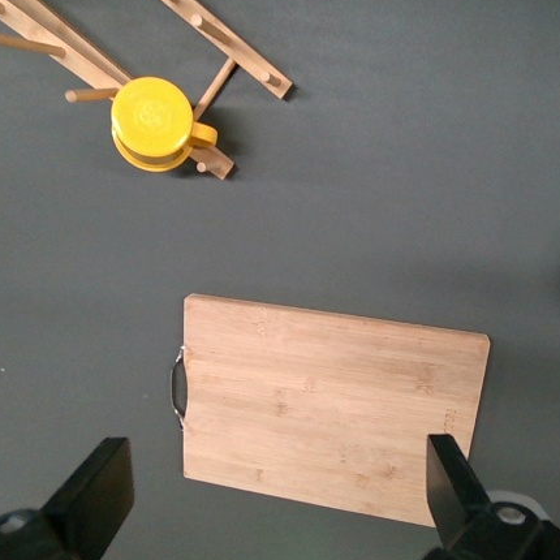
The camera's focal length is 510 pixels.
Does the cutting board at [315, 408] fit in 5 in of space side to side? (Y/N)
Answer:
N.
